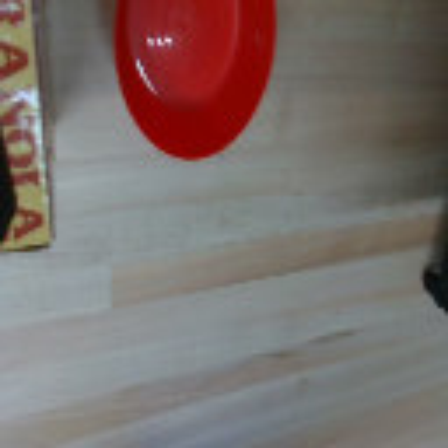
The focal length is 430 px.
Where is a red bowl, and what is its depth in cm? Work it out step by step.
Pixel: (194, 71)
Edges: (120, 80), (267, 80)
Size in pixels = 267 - 120 = 147 px
Physical size ≈ 11.3 cm
Depth = focal length · physical size / size in pixels = 430 · 11.3 / 147 = 33.1 cm
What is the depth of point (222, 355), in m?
0.454
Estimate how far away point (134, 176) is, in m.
0.357
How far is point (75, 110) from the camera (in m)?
0.324
